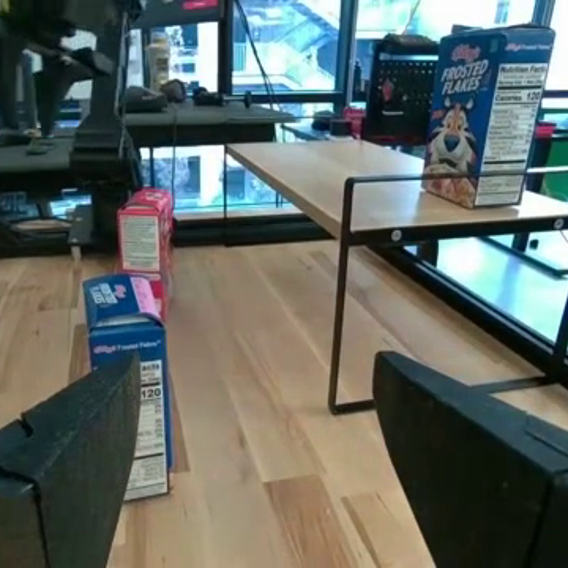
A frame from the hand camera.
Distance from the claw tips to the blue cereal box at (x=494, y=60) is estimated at 34 cm.
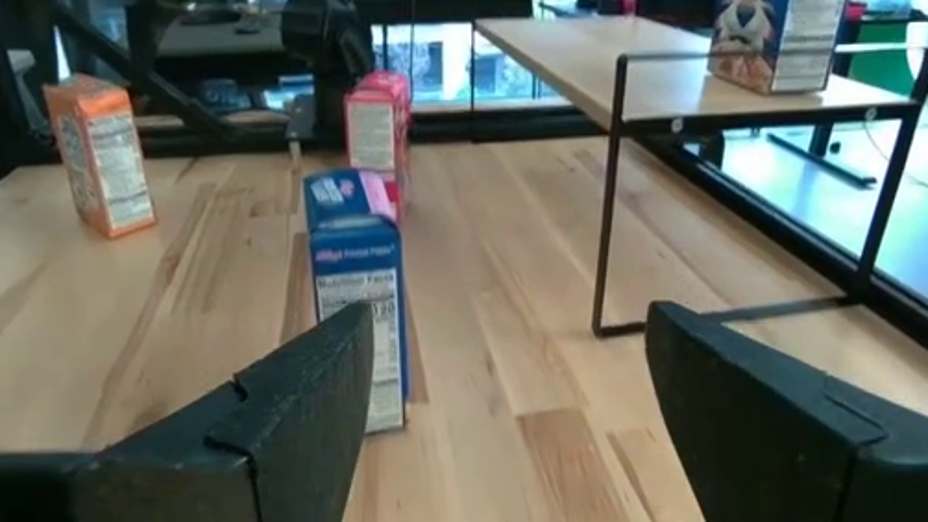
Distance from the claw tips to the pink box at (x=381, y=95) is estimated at 39 cm.
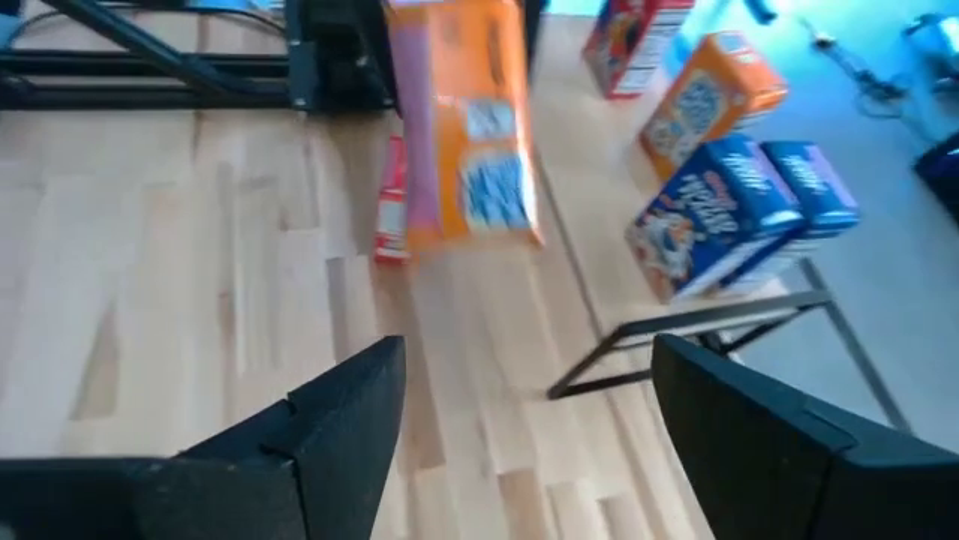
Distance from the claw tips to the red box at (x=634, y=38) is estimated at 45 cm.
